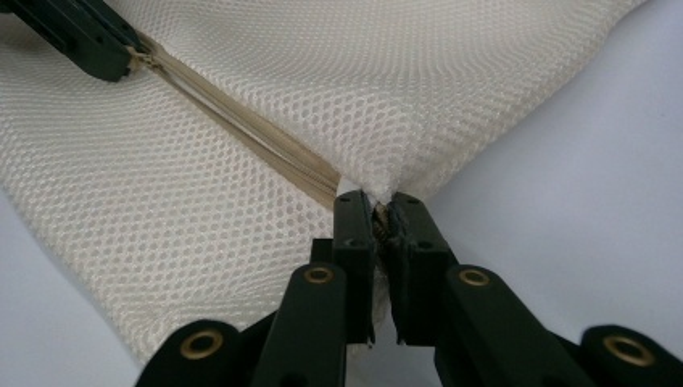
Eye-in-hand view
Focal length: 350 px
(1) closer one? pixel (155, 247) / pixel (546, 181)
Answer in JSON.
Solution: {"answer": "pixel (155, 247)"}
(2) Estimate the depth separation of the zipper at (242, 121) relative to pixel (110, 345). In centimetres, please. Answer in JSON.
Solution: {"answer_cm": 3.6}
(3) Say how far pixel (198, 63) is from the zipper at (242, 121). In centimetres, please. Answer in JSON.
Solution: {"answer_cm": 4.1}
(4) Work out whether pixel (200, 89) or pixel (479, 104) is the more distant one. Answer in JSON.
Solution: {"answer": "pixel (200, 89)"}
